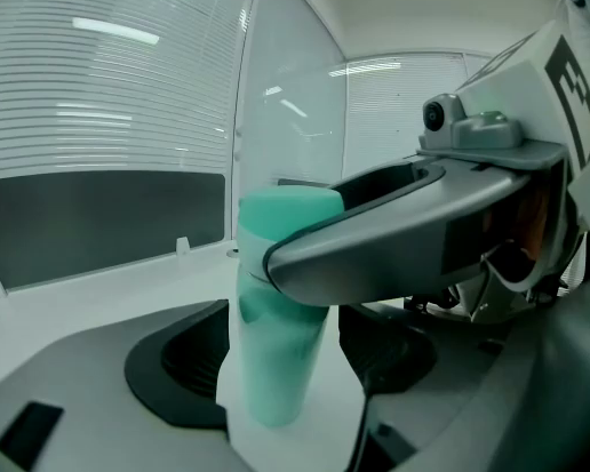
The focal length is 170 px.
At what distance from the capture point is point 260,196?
78 millimetres

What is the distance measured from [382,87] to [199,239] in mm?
1908

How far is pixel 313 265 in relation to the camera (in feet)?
0.174

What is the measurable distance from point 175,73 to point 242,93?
26.5 cm

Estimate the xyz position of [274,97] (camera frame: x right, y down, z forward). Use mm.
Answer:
(-89, -651, 661)

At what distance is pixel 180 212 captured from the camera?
1.433 feet

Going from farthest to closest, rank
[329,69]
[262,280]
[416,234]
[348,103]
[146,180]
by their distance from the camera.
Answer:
1. [348,103]
2. [329,69]
3. [146,180]
4. [262,280]
5. [416,234]

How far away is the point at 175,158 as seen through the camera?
40.8cm

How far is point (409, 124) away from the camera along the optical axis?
3.833 ft

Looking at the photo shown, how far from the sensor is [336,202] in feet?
0.255

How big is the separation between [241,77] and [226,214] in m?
0.546

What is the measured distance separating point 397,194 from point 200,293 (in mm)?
386

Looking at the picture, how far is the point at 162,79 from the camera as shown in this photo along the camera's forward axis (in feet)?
0.953

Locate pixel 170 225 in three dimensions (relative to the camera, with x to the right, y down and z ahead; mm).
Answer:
(-351, -23, 423)

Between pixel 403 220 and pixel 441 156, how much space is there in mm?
79

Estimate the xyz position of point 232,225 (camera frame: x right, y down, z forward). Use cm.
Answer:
(-24.1, -3.8, 64.2)

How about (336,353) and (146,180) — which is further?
(146,180)

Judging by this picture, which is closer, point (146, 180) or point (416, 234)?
point (416, 234)

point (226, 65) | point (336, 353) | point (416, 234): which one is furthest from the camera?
point (226, 65)

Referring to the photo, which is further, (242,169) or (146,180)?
(242,169)

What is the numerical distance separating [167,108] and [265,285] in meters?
0.576

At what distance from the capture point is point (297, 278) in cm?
5.7

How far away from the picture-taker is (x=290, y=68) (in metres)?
0.684
